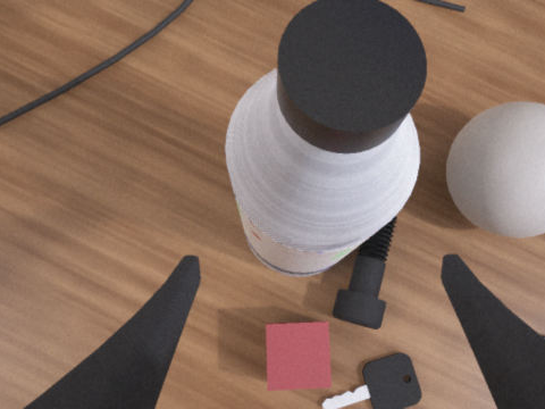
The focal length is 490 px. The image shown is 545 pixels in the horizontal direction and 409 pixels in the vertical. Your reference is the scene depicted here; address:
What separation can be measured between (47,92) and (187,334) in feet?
0.498

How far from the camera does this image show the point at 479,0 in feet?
0.969

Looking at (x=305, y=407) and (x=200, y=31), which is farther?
(x=200, y=31)

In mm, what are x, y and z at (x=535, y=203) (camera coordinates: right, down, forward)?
(115, 0, 208)

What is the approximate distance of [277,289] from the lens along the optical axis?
0.840ft

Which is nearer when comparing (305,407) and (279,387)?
(279,387)

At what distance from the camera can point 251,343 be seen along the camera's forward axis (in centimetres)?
25.0

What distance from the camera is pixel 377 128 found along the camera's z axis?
0.094 m

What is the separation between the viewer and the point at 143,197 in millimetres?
266

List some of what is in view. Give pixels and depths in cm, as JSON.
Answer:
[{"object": "bolt", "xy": [366, 282], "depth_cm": 23.7}, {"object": "cube", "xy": [298, 356], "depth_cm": 22.2}, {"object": "key", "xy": [383, 385], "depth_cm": 24.2}, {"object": "ball", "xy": [519, 169], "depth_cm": 20.6}, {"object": "bottle", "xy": [336, 109], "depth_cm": 9.5}]

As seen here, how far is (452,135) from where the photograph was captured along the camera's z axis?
27.6cm

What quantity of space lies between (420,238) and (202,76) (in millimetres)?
151

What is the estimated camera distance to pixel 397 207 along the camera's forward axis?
0.464ft

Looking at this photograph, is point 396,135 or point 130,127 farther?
point 130,127

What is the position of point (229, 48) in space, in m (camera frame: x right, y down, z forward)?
(-0.024, -0.090, 0.286)

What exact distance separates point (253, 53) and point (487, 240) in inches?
6.61

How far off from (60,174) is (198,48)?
0.102 meters

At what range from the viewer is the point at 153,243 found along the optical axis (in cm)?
26.1
